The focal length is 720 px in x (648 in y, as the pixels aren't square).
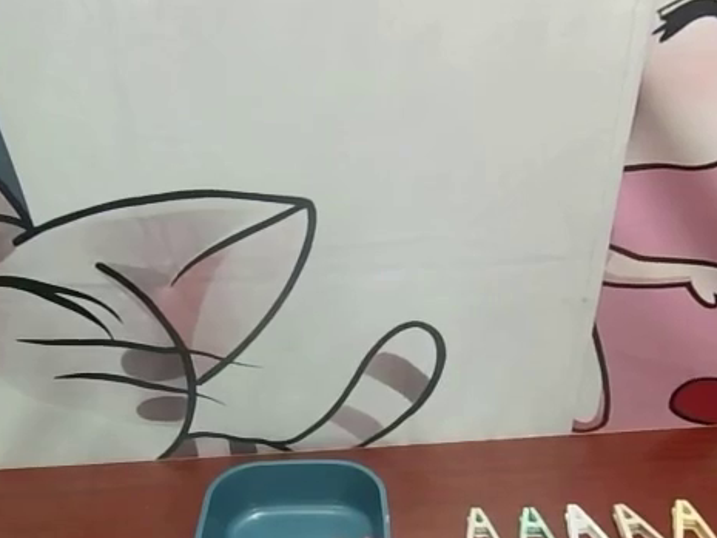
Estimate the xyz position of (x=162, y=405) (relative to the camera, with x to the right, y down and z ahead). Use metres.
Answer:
(-0.206, 0.157, 0.723)

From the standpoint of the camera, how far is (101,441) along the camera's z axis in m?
0.74

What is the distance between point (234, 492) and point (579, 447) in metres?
0.38

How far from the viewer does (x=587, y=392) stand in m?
0.76

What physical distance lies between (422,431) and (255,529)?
0.745 ft

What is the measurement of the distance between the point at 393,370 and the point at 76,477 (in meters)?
0.38

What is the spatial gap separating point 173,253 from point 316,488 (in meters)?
0.27

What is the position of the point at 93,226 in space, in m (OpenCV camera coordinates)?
(-0.236, -0.042, 0.634)

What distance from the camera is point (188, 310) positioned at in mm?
677

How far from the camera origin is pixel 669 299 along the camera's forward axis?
72.2 centimetres

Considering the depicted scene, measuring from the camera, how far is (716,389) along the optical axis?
0.77 meters

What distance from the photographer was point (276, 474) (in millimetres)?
647

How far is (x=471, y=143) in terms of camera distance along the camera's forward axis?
62.3 cm

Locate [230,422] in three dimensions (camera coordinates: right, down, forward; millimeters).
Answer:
(-138, 181, 745)

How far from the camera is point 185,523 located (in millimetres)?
679

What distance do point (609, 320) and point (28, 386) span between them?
583mm

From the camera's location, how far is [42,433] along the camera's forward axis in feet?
2.38
